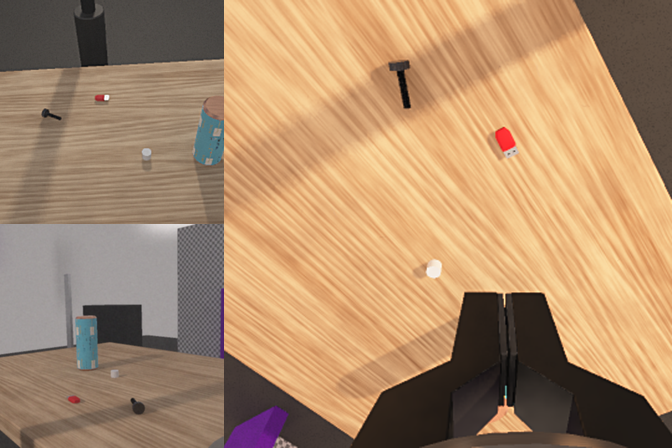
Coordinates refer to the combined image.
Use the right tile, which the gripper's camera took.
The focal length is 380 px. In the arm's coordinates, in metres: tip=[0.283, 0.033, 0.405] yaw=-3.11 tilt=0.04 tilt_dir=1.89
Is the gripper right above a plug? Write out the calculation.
Plug: at (507, 142)
Spot straight below the gripper: (486, 97)
Error right in the picture ≈ 0.022 m
Error up in the picture ≈ -0.043 m
Picture right, in the arm's axes = (cos(yaw), sin(yaw)) = (cos(-3.11), sin(-3.11)) = (-1.000, -0.032)
Picture up, in the arm's axes = (-sin(yaw), cos(yaw)) = (0.032, -1.000)
Move = error right × picture right + error up × picture up = 0.022 × (-1.000, -0.032) + (-0.043) × (0.032, -1.000) = (-0.023, 0.042) m
Target = tip + move = (0.283, 0.033) + (-0.023, 0.042) = (0.260, 0.075) m
Length of the move = √((-0.023)² + 0.042²) = 0.048 m
Lined up (within 0.02 m)? 0.048 ≥ 0.02, so no
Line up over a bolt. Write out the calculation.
Bolt: at (402, 80)
Spot straight below the gripper: (486, 97)
Error right in the picture ≈ -0.079 m
Error up in the picture ≈ 0.018 m
Picture right, in the arm's axes = (cos(yaw), sin(yaw)) = (cos(-3.11), sin(-3.11)) = (-1.000, -0.032)
Picture up, in the arm's axes = (-sin(yaw), cos(yaw)) = (0.032, -1.000)
Move = error right × picture right + error up × picture up = -0.079 × (-1.000, -0.032) + 0.018 × (0.032, -1.000) = (0.080, -0.015) m
Target = tip + move = (0.283, 0.033) + (0.080, -0.015) = (0.363, 0.018) m
Length of the move = √(0.080² + (-0.015)²) = 0.081 m
Lined up before moving (within 0.02 m)? 0.081 ≥ 0.02, so no
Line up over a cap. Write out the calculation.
Cap: at (433, 269)
Spot straight below the gripper: (486, 97)
Error right in the picture ≈ -0.060 m
Error up in the picture ≈ -0.200 m
Picture right, in the arm's axes = (cos(yaw), sin(yaw)) = (cos(-3.11), sin(-3.11)) = (-1.000, -0.032)
Picture up, in the arm's axes = (-sin(yaw), cos(yaw)) = (0.032, -1.000)
Move = error right × picture right + error up × picture up = -0.060 × (-1.000, -0.032) + (-0.200) × (0.032, -1.000) = (0.054, 0.202) m
Target = tip + move = (0.283, 0.033) + (0.054, 0.202) = (0.337, 0.235) m
Length of the move = √(0.054² + 0.202²) = 0.209 m
Lined up before moving (within 0.02 m)? 0.209 ≥ 0.02, so no
